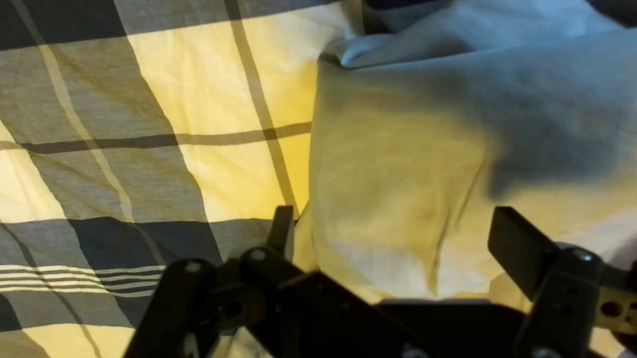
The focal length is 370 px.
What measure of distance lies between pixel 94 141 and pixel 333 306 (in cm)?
29.1

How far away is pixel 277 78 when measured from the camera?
237mm

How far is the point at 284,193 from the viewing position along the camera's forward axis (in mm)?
290

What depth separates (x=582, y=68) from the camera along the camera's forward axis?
155 mm

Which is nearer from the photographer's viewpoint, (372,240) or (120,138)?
(372,240)

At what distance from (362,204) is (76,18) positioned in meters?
0.225

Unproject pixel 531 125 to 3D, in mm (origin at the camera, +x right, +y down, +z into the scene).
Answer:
(95, -25, 164)

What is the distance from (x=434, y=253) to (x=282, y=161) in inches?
5.06

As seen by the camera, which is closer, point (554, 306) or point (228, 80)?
point (554, 306)

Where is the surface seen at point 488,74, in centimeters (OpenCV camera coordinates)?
(7.6, -4.8, 16.5)

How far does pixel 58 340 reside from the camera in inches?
18.54

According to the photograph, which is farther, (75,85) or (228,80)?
(75,85)

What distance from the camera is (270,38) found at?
0.223 metres

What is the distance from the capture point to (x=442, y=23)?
7.07 inches

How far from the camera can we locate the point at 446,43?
18.1cm

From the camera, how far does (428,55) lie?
185 millimetres

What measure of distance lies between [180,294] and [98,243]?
32.6 cm
